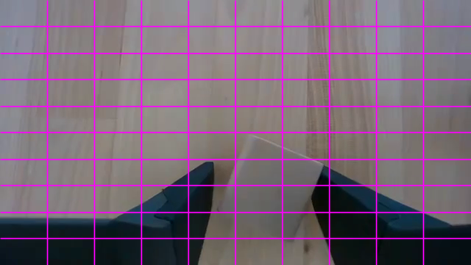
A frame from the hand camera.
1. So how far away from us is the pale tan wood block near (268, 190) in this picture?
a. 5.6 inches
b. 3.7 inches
b
